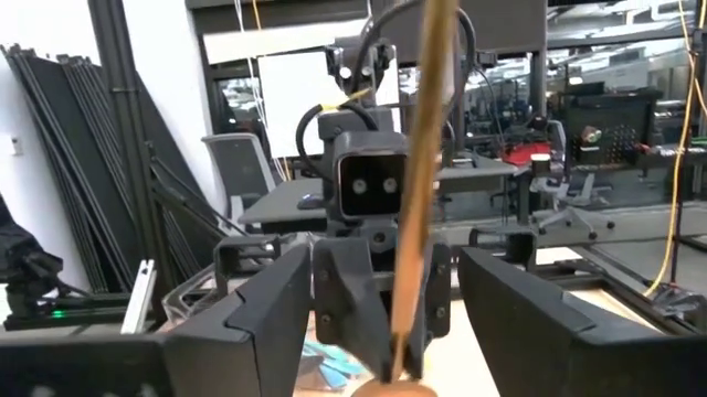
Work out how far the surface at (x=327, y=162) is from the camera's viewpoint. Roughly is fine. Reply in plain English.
The distance between the lens and the surface at (x=327, y=162) is 0.3 m.

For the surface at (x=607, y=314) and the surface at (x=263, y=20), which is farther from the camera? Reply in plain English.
Comparing the surface at (x=263, y=20) and the surface at (x=607, y=314), the more distant object is the surface at (x=263, y=20).

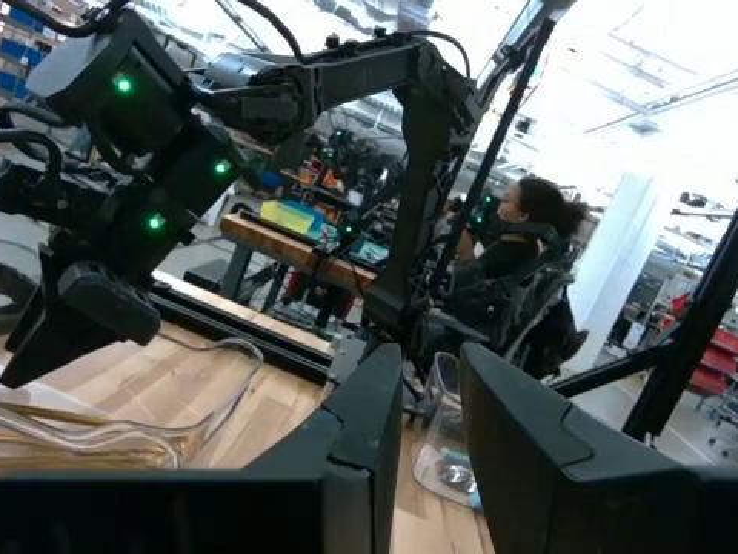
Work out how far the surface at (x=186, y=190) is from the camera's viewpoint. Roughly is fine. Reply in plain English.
The distance between the lens and the surface at (x=186, y=190) is 0.3 m.

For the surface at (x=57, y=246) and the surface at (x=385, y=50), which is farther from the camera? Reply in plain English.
Comparing the surface at (x=385, y=50) and the surface at (x=57, y=246), the more distant object is the surface at (x=385, y=50).

